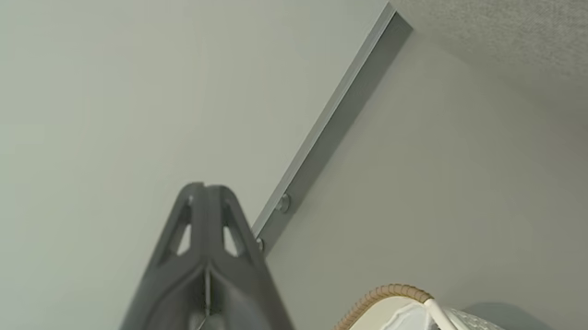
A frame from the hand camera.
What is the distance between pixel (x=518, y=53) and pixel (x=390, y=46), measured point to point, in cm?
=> I'd say 52.2 centimeters.
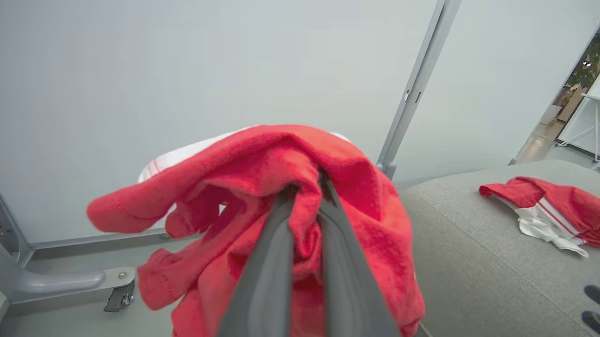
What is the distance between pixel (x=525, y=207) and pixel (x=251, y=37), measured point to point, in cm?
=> I'd say 60.4 centimeters.
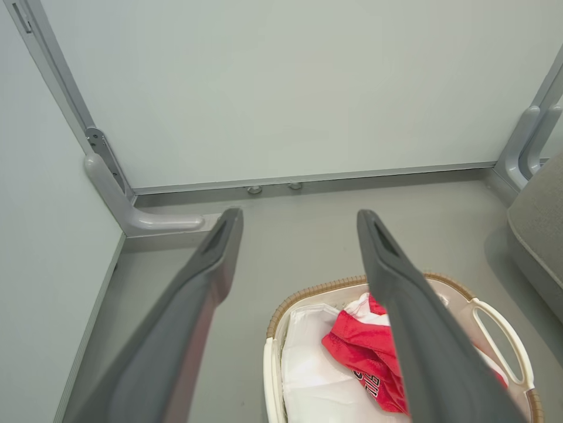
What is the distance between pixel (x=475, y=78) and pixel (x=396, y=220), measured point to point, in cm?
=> I'd say 34.5 centimeters.
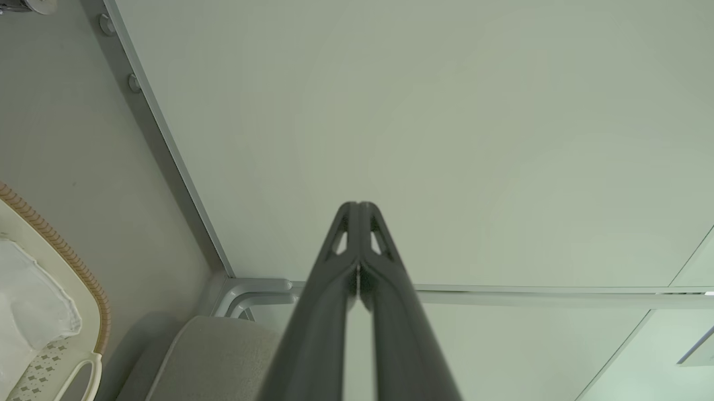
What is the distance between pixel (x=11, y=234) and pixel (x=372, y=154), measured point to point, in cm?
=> I'd say 51.2 centimeters.
